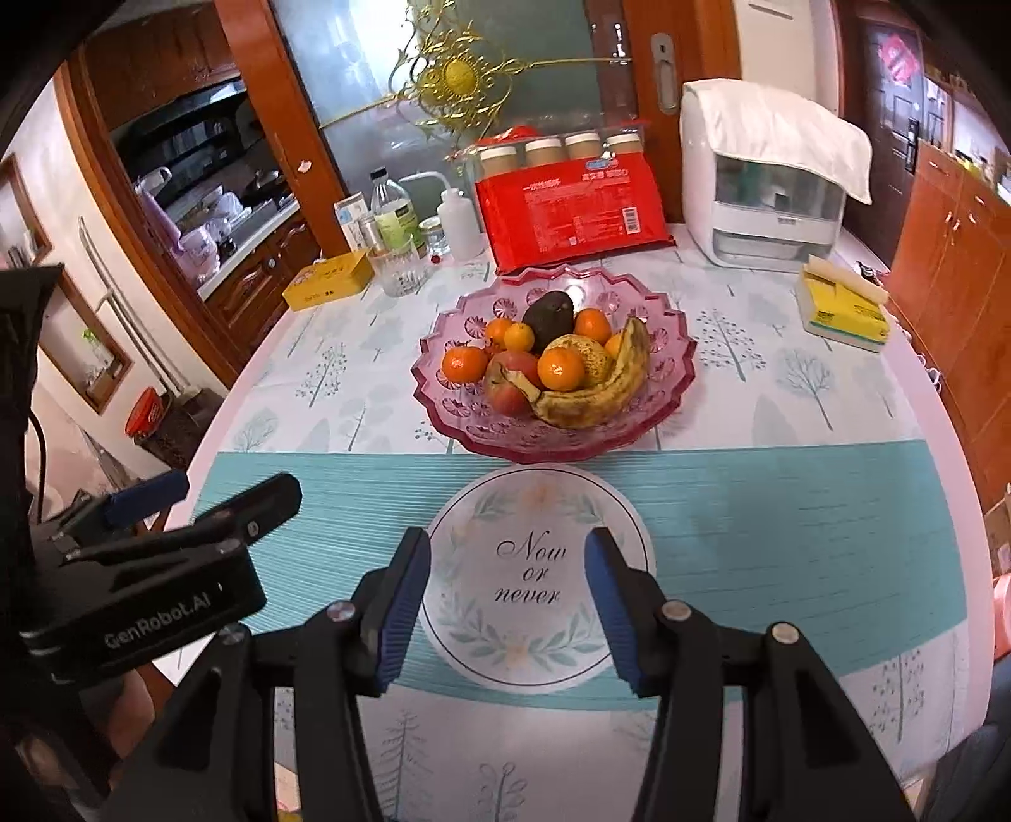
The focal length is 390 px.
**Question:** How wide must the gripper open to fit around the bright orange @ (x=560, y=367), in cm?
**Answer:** Best guess: 4.1cm.

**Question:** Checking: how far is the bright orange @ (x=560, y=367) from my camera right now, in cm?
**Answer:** That's 32.7cm.

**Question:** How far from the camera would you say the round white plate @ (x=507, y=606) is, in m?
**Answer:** About 0.290m from the camera.

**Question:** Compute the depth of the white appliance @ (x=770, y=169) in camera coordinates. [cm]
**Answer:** Approximately 34.1cm.

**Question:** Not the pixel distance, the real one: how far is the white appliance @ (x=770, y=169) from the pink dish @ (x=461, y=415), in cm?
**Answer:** Roughly 53.3cm.

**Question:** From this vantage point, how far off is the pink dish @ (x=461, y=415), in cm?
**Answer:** 35.7cm from the camera.

